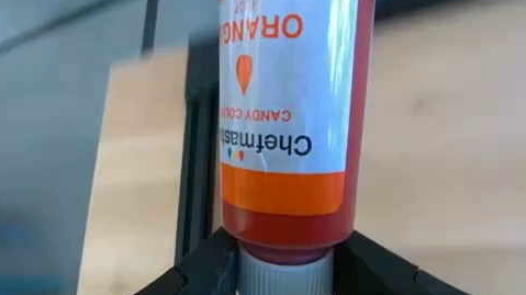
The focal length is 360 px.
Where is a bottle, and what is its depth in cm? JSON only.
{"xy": [294, 30], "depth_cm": 7.4}
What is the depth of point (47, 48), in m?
1.969
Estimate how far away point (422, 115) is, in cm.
25.0
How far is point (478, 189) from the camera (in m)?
0.222
